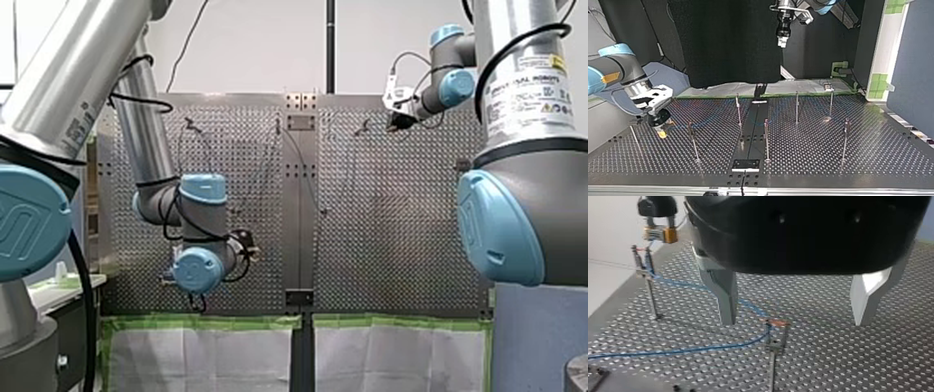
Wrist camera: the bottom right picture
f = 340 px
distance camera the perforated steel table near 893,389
It's 583 millimetres away.

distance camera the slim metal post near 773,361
It's 518 millimetres away.

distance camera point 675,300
It's 765 millimetres away.

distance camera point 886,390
It's 581 millimetres away.

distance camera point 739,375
It's 602 millimetres away.

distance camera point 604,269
It's 2037 millimetres away.

